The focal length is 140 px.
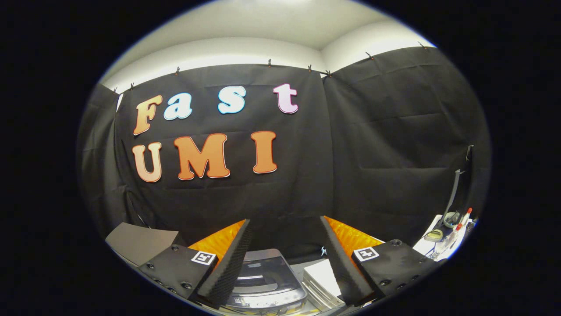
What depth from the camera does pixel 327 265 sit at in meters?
0.50

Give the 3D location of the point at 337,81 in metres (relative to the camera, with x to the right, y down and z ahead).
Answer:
(0.483, -0.850, 1.029)

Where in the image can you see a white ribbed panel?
[322, 281]

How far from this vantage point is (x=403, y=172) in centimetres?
63.0

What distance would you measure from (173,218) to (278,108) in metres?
1.30

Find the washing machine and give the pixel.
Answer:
(263,281)

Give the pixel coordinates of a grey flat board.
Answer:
(138, 241)

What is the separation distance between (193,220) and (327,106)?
1.55 m

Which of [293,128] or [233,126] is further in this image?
[293,128]

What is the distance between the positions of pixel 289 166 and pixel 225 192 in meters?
0.50

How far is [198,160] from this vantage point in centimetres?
84.4

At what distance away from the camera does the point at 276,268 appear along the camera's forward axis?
0.46 meters

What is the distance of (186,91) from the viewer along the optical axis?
0.76 m

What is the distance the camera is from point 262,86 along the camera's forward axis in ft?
3.14

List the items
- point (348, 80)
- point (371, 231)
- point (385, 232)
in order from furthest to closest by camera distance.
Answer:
point (348, 80)
point (371, 231)
point (385, 232)

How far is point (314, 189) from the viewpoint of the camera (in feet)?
3.56

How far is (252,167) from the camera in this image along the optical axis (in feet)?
3.17

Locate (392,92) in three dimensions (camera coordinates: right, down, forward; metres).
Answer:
(0.723, -0.548, 0.628)

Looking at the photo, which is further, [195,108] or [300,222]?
[300,222]

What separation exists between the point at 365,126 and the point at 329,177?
543mm
